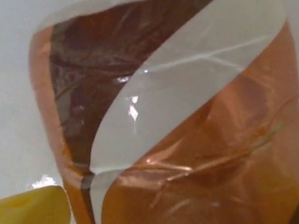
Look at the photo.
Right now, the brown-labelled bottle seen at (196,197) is 4cm from the gripper tips.
